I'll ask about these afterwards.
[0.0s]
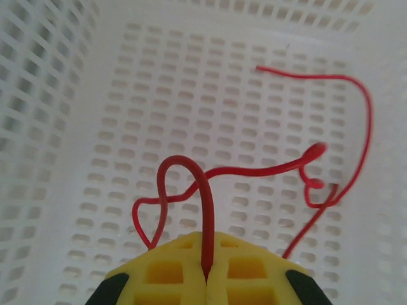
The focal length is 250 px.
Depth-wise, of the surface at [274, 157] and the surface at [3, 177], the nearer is the surface at [3, 177].
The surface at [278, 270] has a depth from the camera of 64 mm.
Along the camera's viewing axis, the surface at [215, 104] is 173 mm out.
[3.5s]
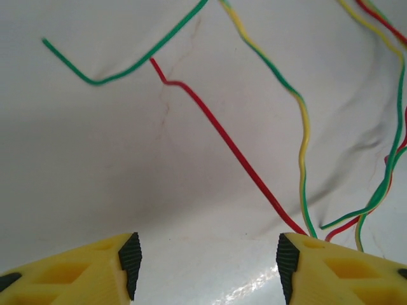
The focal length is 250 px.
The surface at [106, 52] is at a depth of 146 mm.
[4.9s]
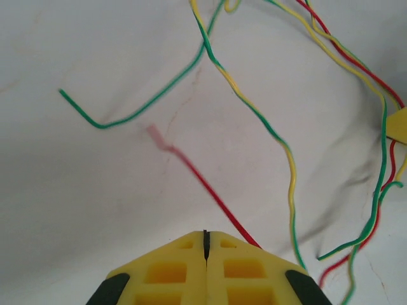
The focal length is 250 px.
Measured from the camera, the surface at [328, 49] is 227 mm away.
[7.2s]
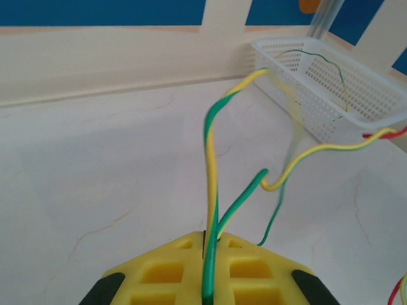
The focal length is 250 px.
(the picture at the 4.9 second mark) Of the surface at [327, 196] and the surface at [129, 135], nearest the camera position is the surface at [129, 135].
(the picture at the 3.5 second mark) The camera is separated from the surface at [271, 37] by 177 mm.
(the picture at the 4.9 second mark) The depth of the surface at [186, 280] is 62 mm.
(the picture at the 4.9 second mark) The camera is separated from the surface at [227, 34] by 205 mm.
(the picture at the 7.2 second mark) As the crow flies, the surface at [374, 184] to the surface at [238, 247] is 523 mm.
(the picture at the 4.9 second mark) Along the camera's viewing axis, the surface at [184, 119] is 179 mm out.
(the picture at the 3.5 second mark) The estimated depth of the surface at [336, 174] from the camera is 179 mm.
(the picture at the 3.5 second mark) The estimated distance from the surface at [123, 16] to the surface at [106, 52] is 25 mm.
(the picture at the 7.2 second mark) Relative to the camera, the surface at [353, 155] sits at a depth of 538 mm.
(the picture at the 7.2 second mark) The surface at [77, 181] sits 364 mm from the camera.
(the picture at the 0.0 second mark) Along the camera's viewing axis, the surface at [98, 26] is 170 mm out.
